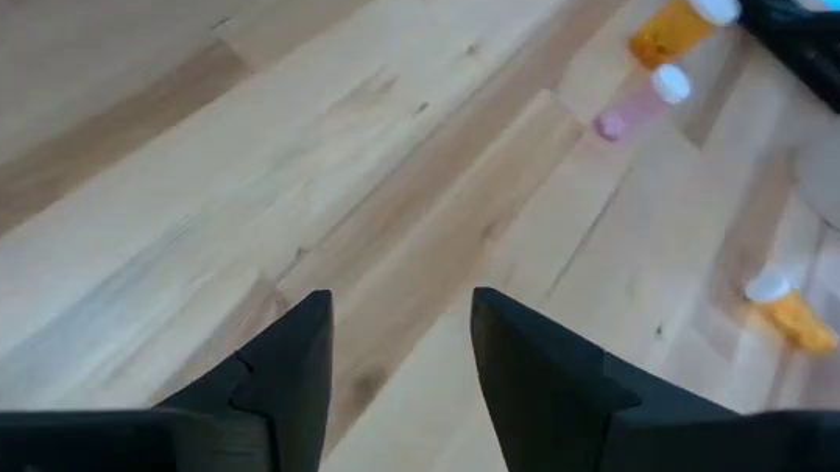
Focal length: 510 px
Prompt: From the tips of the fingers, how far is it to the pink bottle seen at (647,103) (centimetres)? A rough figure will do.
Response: 32 cm

